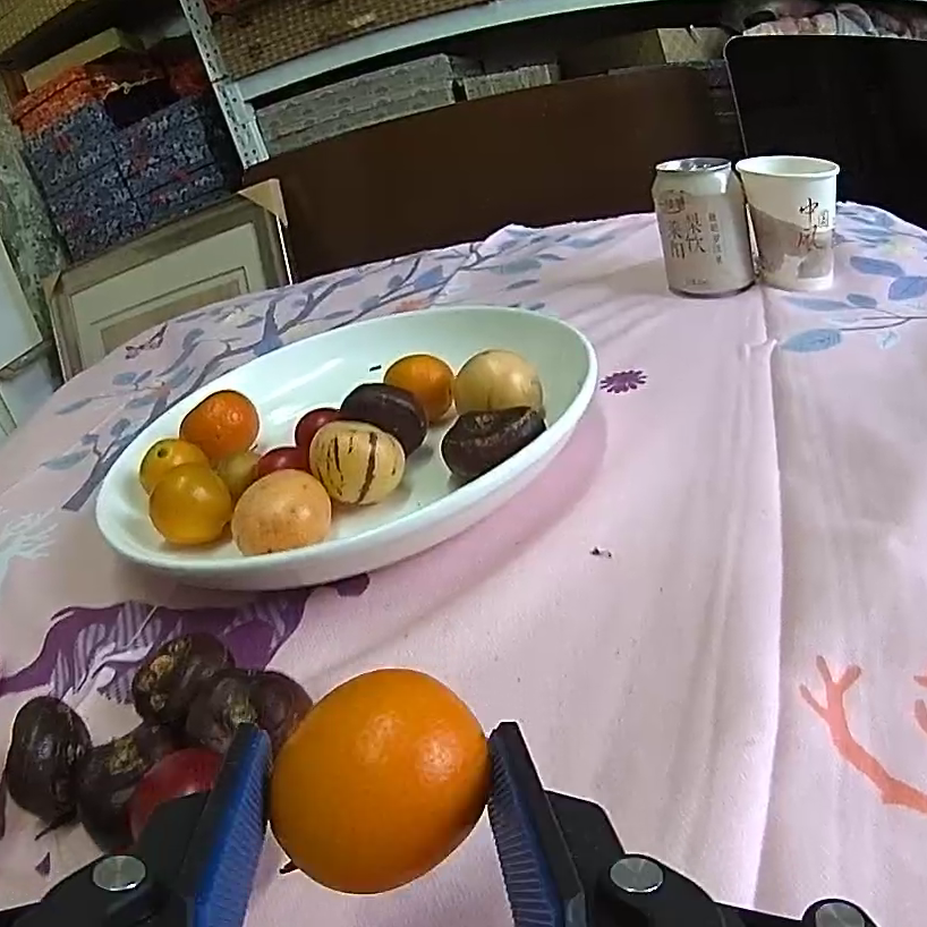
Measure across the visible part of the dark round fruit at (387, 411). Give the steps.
Actual size ≈ 3.7 cm
Opposite edges: (351, 392), (425, 432)
Size in pixels = √((425 − 351)² + (432 − 392)²) = 84 px
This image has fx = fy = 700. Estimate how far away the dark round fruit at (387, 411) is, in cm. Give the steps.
Depth = focal length × actual size / size in pixels = 700 × 3.7 / 84 = 30.8 cm
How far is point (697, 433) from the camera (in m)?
0.283
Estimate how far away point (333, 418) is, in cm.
32.9
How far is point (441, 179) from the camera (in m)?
1.109
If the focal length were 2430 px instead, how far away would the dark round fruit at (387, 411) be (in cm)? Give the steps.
Depth = focal length × actual size / size in pixels = 2430 × 3.7 / 84 = 107.0 cm
